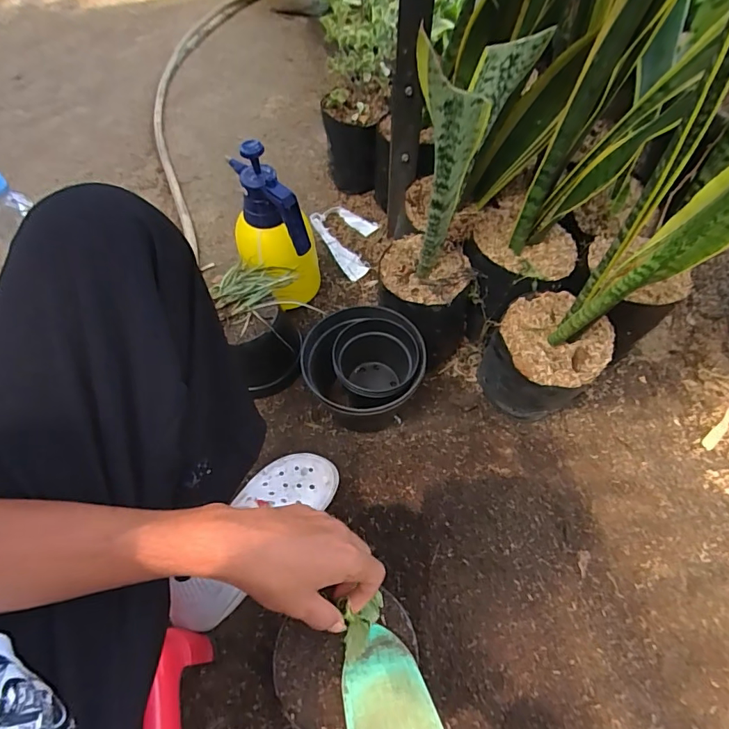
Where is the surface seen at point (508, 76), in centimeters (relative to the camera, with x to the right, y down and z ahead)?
(14.9, -30.0, 47.4)

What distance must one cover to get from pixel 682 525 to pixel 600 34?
2.057 ft

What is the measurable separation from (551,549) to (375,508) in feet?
0.79

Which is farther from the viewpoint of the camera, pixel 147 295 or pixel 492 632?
pixel 492 632

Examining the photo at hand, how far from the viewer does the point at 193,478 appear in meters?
0.46

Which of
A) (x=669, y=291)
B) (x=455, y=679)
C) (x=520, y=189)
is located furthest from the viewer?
(x=520, y=189)

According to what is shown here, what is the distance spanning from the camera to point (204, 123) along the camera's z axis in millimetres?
1244

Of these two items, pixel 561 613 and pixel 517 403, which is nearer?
pixel 561 613

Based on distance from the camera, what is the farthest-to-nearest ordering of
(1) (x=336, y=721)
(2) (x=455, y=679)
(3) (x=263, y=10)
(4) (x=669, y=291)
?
(3) (x=263, y=10)
(4) (x=669, y=291)
(2) (x=455, y=679)
(1) (x=336, y=721)

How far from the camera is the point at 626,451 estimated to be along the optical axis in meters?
0.70

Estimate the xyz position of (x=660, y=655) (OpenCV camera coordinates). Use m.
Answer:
(0.364, 0.358, 0.562)

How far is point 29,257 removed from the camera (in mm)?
342

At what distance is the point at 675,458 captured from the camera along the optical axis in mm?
686

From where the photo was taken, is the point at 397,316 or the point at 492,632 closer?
the point at 492,632

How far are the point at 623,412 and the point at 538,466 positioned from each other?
17.5 cm

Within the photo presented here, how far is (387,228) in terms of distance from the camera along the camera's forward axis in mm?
949

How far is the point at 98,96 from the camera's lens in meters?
1.31

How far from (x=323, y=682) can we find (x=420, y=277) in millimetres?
520

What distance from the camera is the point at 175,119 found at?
4.074 ft

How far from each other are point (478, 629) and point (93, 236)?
0.55 m

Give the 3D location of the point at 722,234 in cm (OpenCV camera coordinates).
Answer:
(27.9, -10.1, 35.6)

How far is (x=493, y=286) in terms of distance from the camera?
694 mm

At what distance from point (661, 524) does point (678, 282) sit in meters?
0.34
